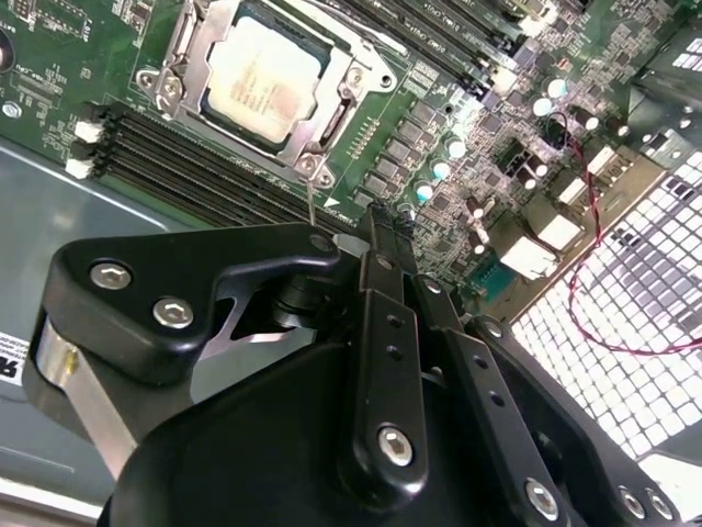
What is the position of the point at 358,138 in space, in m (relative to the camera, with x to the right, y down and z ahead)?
(0.004, -0.059, 0.211)

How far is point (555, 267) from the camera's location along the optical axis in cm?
21.3

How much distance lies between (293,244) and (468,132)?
13.6cm

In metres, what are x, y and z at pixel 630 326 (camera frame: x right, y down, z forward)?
(0.108, 0.025, 0.165)

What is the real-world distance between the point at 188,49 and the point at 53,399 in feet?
0.514

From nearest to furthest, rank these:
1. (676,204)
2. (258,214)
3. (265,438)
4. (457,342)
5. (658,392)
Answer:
(265,438) → (457,342) → (658,392) → (676,204) → (258,214)

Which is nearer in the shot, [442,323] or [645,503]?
[645,503]

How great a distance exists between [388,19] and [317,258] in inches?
5.02

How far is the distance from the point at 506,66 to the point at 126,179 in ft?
0.615

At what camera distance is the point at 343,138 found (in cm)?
21.1

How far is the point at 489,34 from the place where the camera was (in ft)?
0.591

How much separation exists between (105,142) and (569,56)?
21.3 centimetres

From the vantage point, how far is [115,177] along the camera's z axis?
0.220 meters

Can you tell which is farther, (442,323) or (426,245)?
(426,245)

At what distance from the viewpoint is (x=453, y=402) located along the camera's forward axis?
3.33 inches

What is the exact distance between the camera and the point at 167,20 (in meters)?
0.184

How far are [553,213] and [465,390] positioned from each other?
15.1cm

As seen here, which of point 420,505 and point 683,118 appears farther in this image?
point 683,118

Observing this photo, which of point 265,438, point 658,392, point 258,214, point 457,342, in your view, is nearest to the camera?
point 265,438

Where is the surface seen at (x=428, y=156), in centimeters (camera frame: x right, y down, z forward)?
(3.9, -5.2, 21.4)

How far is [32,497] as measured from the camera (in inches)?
4.49

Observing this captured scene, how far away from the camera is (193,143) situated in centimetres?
21.1

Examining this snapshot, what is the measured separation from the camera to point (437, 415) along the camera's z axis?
0.082m
